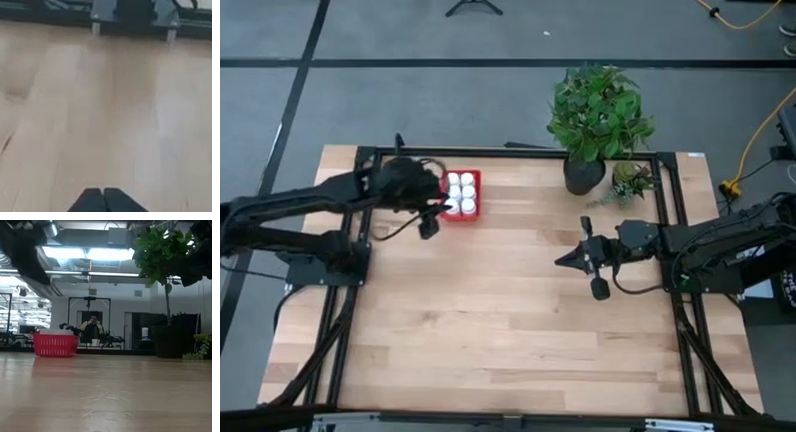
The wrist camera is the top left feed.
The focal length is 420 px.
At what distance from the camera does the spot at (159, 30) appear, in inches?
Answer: 24.5 inches
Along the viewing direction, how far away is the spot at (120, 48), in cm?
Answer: 59.4 centimeters
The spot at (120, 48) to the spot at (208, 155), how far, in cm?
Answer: 23.5 centimeters
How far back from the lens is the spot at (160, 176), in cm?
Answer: 37.8 centimeters
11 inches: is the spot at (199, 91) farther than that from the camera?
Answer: yes
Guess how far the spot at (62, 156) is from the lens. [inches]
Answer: 15.2 inches
